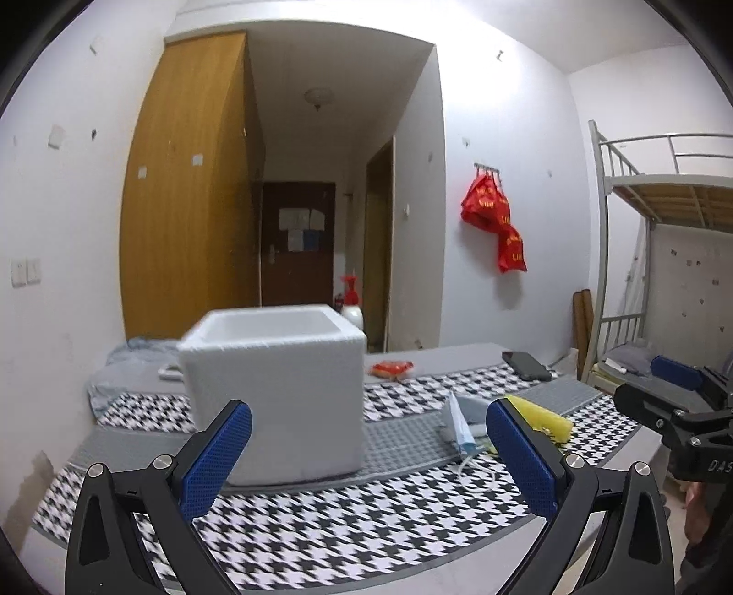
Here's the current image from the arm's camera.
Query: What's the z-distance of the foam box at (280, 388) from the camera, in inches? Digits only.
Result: 9.3
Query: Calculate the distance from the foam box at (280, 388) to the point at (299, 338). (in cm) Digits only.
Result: 4.8
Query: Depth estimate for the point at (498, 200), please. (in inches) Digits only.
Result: 55.0
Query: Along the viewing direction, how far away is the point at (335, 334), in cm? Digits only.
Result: 25.8
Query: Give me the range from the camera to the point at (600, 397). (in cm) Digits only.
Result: 40.8
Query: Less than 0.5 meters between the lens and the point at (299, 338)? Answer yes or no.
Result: yes
